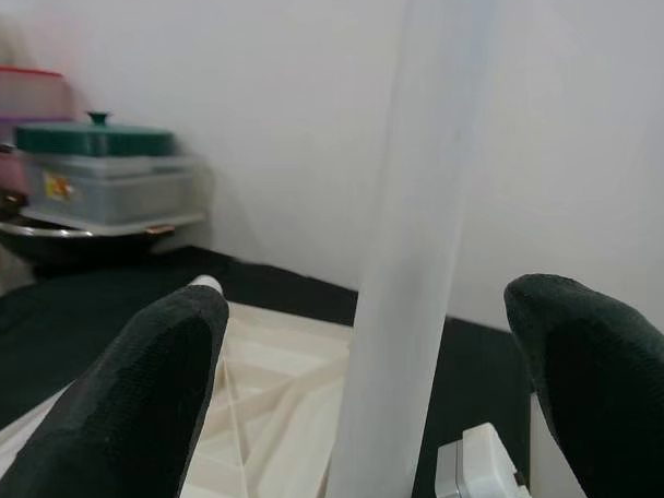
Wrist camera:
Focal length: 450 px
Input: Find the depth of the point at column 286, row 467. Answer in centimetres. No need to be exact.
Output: Approx. 39 centimetres.
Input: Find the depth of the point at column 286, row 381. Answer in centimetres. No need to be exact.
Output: Approx. 53 centimetres.
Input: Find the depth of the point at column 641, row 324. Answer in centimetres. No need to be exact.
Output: Approx. 7 centimetres.
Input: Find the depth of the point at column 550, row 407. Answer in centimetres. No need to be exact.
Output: Approx. 8 centimetres.
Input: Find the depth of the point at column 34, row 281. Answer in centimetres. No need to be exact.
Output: Approx. 85 centimetres.
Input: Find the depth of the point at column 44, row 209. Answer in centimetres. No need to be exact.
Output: Approx. 88 centimetres.
